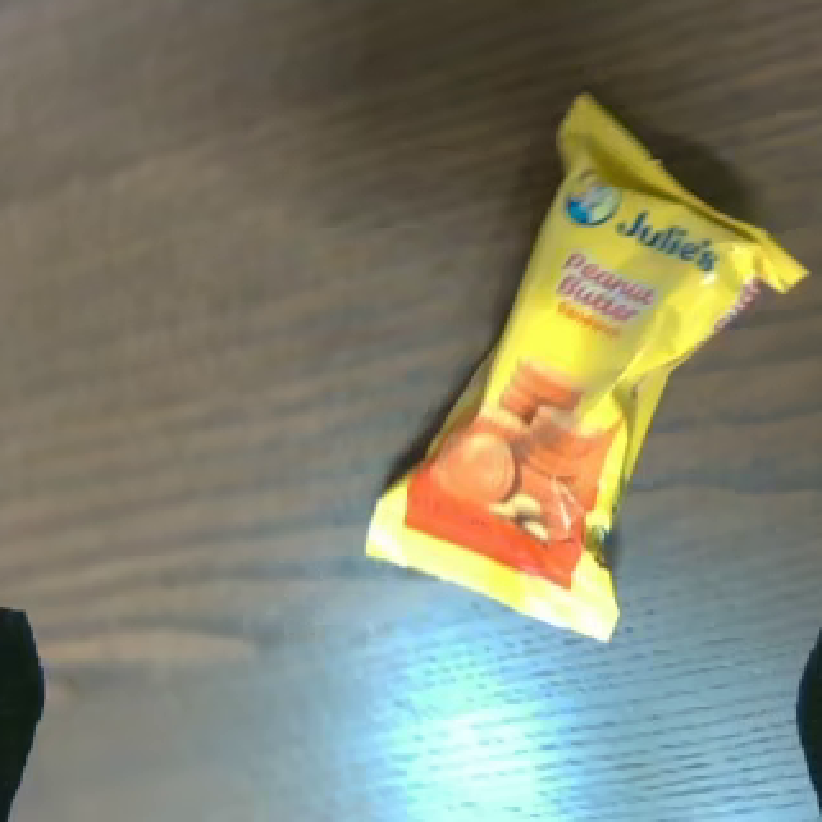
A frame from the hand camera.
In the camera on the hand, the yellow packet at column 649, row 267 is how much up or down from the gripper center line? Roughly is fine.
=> Up by 1cm
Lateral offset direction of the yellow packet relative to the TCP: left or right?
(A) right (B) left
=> A
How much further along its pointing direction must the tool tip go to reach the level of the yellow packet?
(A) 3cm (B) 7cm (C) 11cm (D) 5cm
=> C
